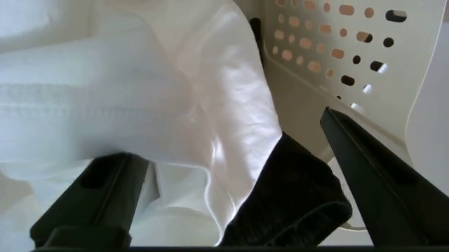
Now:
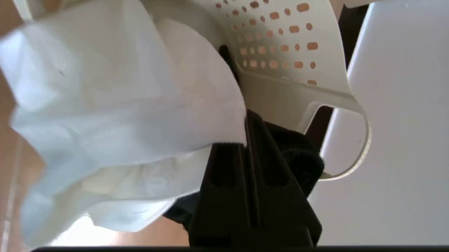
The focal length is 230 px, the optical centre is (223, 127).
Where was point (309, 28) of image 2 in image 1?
[387, 43]
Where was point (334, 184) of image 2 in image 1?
hidden
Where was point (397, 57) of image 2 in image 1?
[431, 87]
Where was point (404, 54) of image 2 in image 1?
[440, 87]
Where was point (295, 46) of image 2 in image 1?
[354, 57]
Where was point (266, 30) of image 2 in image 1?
[322, 22]
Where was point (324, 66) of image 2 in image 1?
[382, 96]
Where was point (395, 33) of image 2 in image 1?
[440, 59]
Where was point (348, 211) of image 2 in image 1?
hidden
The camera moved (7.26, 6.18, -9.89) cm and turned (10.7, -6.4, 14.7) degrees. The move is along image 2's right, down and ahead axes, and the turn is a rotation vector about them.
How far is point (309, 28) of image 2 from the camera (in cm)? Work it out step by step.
Same point in image 1: (387, 43)
Lens distortion: small
With the camera's turn undone = (387, 43) rotated by (-10.7, 6.4, -14.7) degrees = (393, 42)
Parallax in x = 393 - 309 = 84 px
Pixels from centre = 393 - 223 = 170 px
Depth = (focal length * move right - pixels from centre * move ahead) / parallax = (230 * 7.26 - 170 * (-9.89)) / 84 = (1669.8 - (-1681.3)) / 84 = 3351.1 / 84 = 39.9 cm
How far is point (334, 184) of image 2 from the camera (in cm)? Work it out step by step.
Same point in image 1: hidden, so can't triangulate
Depth by eye: about 74.3 cm
